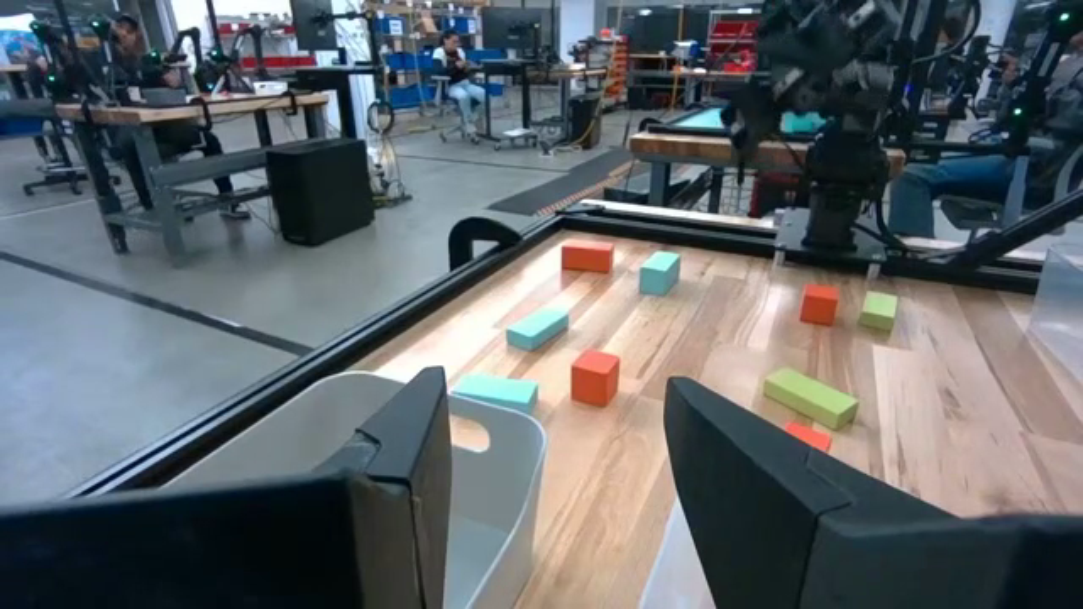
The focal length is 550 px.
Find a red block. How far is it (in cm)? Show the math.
Pixel: (596, 369)
Edge pixels: (595, 351), (595, 405)
Apparent size = 405 - 351 = 54 px
Physical size ≈ 4.2 cm
Distance from the camera = focal length * physical size / apparent size = 550 * 4.2 / 54 = 42.8 cm
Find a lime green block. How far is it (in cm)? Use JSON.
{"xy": [818, 400], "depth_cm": 40.1}
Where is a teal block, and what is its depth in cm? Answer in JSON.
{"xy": [544, 323], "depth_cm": 51.1}
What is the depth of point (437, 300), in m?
0.58
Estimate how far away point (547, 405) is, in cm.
42.4
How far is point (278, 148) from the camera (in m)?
3.18
